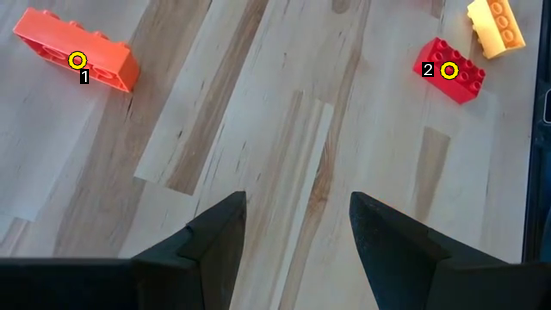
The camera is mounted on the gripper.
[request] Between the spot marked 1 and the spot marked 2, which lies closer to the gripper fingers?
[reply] spot marked 1
